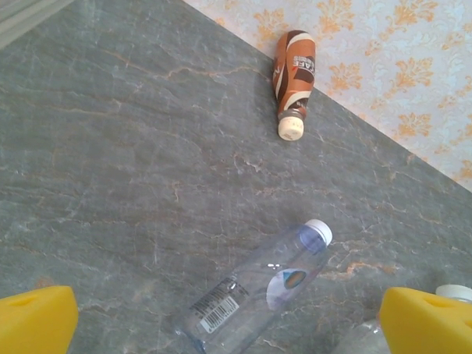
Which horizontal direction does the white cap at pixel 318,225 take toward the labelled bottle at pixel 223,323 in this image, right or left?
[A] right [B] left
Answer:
B
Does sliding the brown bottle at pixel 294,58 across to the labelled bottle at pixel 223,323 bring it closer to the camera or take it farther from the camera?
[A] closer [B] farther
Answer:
A
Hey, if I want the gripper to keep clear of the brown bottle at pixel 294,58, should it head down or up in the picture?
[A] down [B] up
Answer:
A
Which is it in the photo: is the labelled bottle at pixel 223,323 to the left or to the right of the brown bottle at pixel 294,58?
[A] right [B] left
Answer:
B
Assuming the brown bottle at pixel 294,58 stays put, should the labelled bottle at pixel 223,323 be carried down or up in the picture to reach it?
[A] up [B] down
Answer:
A
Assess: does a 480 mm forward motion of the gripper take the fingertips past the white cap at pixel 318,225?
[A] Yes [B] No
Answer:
A
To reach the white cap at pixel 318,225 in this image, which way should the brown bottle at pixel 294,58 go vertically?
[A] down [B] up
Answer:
A
